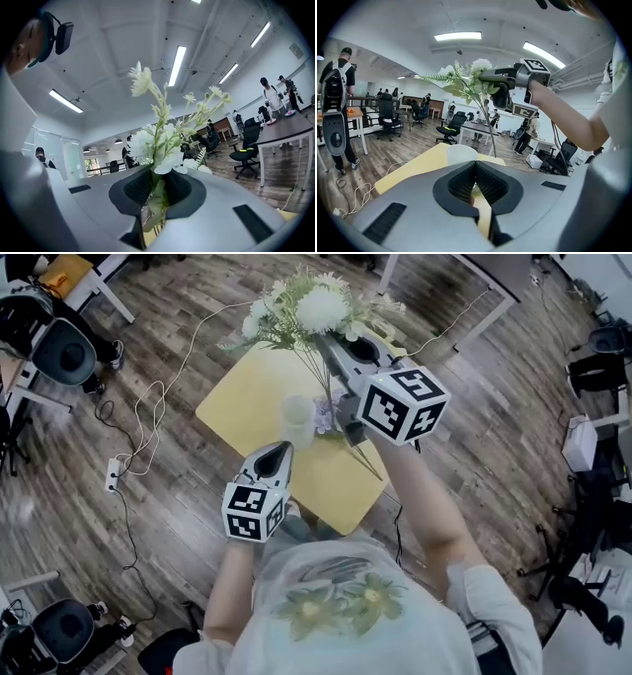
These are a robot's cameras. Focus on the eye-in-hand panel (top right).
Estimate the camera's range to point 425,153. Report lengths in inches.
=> That's 19.0 inches.
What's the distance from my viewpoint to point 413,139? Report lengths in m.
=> The depth is 1.922 metres.
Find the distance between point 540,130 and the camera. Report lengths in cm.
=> Maybe 328.1 centimetres.
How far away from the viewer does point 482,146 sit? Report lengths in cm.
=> Maybe 284.6 centimetres.
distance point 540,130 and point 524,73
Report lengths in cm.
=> I get 475.2 centimetres.
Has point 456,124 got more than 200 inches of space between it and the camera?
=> no
